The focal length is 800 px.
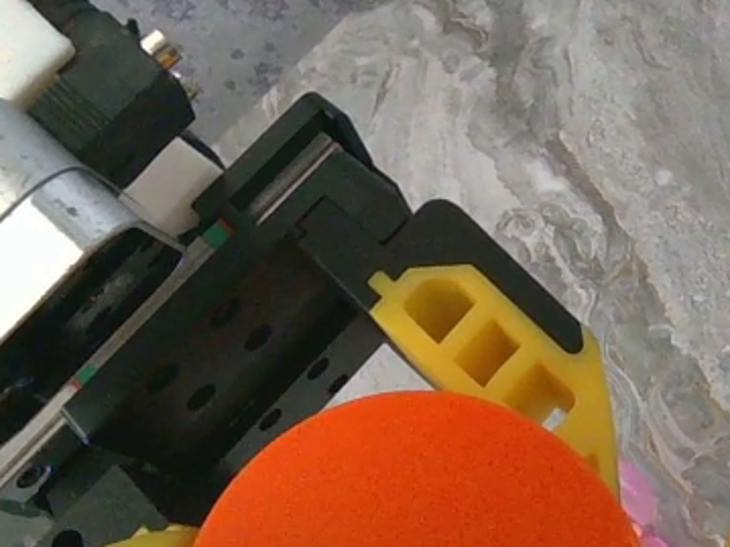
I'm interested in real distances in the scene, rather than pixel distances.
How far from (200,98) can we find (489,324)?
2.305 ft

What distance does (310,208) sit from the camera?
151 millimetres

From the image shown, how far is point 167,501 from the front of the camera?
0.494 ft

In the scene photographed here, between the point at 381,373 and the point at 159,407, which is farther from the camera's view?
the point at 381,373

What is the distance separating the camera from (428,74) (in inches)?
24.51

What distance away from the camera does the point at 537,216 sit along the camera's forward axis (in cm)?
50.5

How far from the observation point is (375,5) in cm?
70.1

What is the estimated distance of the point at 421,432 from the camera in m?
0.08

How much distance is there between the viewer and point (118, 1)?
0.71 m

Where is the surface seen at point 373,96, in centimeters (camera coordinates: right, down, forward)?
(0.8, -14.5, 65.2)

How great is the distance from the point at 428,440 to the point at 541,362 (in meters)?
0.07

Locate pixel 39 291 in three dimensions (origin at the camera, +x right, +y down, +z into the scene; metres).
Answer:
(-0.035, 0.002, 0.090)

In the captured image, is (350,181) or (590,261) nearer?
(350,181)

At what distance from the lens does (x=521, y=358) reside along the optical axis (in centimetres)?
14.1

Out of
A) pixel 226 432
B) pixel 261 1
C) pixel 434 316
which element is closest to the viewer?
pixel 434 316

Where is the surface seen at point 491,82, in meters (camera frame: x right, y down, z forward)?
(0.093, -0.141, 0.578)

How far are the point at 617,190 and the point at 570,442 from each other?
36.7 cm

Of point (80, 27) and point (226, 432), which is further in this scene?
point (226, 432)

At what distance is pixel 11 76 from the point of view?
10.1 centimetres

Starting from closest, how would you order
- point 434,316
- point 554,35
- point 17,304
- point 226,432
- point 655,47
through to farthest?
point 17,304
point 434,316
point 226,432
point 655,47
point 554,35

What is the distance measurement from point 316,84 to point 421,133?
147mm

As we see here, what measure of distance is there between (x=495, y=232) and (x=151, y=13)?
0.40m

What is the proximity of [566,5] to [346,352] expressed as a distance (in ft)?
1.50
